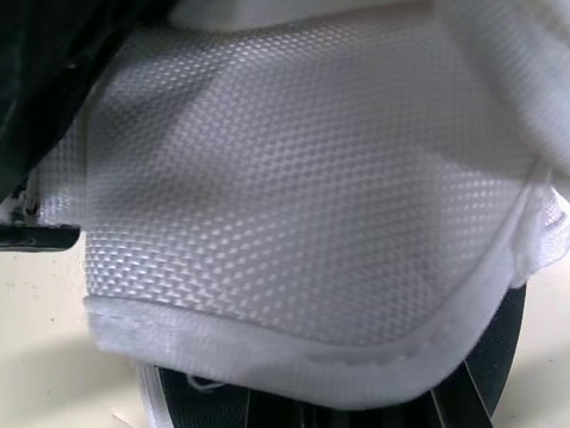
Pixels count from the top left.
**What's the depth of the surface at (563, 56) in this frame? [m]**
About 0.061 m from the camera.

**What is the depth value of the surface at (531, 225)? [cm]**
Estimated at 6.5 cm.

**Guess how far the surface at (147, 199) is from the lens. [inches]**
Roughly 2.6 in from the viewpoint.

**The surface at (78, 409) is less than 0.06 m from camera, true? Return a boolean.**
False

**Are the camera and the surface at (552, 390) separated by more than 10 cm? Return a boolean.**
True

